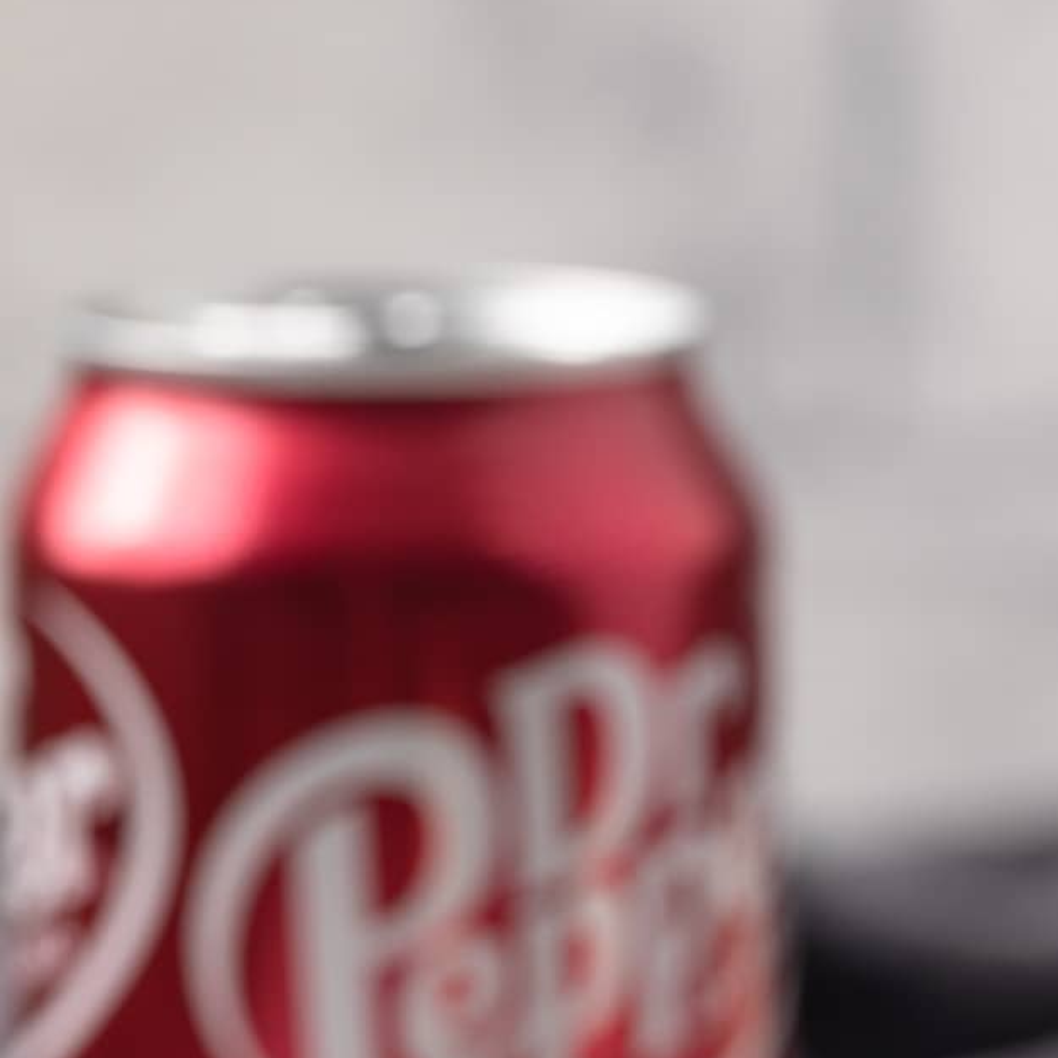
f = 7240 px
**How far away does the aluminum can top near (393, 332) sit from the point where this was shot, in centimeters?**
67.1 cm

